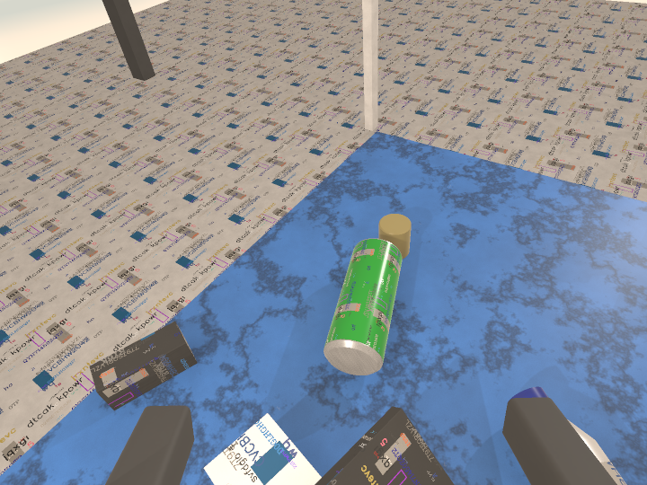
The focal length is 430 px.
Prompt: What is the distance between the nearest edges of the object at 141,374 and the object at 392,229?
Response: 0.230 meters

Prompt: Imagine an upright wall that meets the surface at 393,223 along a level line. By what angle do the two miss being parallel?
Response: 90°

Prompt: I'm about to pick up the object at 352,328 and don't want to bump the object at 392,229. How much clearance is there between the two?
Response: 0.016 meters

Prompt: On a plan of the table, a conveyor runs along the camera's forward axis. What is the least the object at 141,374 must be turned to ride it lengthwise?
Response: 61°

